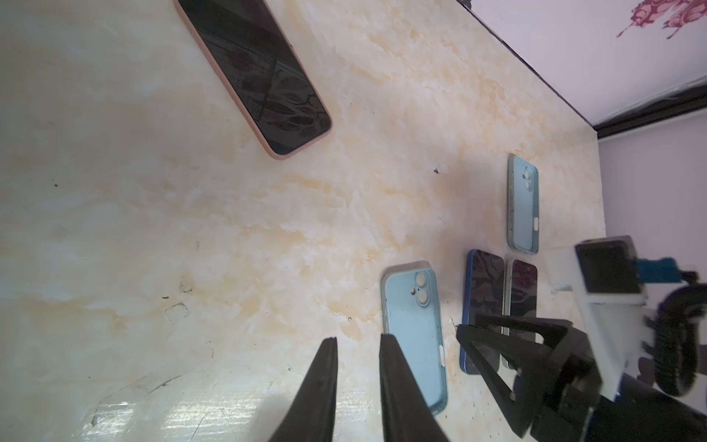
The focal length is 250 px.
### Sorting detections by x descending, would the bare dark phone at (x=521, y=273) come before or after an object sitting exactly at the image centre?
before

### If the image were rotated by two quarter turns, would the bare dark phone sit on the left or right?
left

